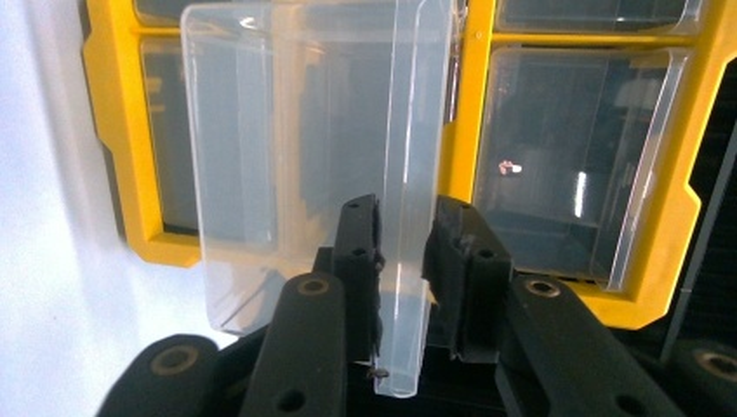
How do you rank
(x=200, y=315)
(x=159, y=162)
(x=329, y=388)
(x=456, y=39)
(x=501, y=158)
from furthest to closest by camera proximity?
1. (x=200, y=315)
2. (x=159, y=162)
3. (x=501, y=158)
4. (x=456, y=39)
5. (x=329, y=388)

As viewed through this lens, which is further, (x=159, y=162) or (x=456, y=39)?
(x=159, y=162)

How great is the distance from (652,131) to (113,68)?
0.903ft

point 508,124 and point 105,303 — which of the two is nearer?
point 508,124

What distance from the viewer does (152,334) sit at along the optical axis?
0.285 meters

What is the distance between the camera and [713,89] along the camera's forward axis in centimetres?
15.9

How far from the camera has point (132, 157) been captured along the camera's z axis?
8.63 inches

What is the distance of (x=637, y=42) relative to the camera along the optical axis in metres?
0.167

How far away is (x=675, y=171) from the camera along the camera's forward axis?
17.0cm

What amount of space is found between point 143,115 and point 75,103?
0.033m

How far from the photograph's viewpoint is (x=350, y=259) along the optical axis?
0.259 ft

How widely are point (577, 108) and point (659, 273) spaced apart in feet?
0.297

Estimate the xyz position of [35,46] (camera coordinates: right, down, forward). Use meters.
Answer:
(-0.163, -0.080, 0.185)

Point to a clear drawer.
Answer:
(322,164)

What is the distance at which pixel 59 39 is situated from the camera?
0.641 ft

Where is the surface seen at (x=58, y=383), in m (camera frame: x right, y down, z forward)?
(-0.177, 0.101, 0.215)

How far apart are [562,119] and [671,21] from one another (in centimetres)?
5.6

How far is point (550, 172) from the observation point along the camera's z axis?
0.196m
